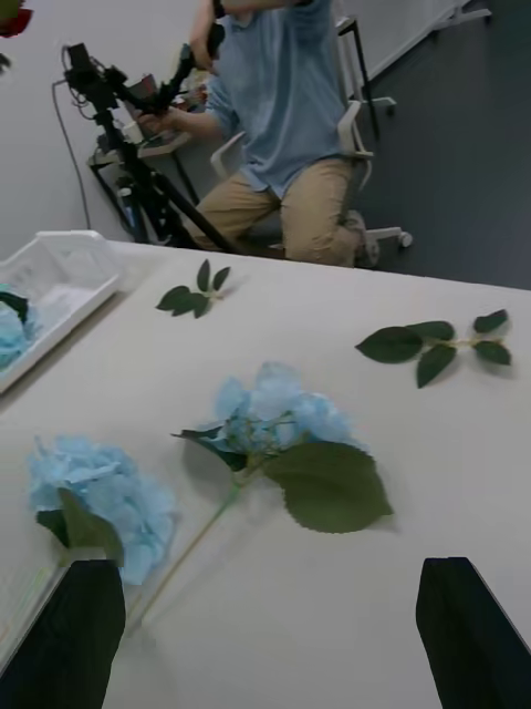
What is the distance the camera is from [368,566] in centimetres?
33.1

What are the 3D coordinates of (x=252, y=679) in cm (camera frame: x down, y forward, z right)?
(22.9, 30.5, -0.5)

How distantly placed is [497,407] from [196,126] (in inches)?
58.53

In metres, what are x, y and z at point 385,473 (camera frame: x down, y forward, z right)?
(0.103, 0.380, 0.110)

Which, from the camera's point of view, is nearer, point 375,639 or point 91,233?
point 375,639

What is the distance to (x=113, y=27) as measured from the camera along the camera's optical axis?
7.394ft

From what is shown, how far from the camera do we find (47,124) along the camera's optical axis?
2.183 m

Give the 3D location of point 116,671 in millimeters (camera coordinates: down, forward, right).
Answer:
(252, 343, -114)

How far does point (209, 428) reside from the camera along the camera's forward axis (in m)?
0.497

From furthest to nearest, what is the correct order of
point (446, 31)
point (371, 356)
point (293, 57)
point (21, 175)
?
point (446, 31) > point (21, 175) > point (293, 57) > point (371, 356)

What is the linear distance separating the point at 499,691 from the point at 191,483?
403 mm

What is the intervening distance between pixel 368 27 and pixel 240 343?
3.787m

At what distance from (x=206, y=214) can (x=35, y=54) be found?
1244 millimetres

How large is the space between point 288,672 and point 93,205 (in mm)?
2622

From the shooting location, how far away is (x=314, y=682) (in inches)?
11.43

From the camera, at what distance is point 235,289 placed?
0.704m

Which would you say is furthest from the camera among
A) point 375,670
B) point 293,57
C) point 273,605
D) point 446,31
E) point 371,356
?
point 446,31

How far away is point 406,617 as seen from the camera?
0.298 metres

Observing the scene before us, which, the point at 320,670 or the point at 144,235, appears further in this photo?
the point at 144,235

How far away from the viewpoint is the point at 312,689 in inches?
11.35

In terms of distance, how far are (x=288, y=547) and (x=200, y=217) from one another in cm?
126.5

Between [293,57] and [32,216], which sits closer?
[293,57]

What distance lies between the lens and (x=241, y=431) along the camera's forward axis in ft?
1.349
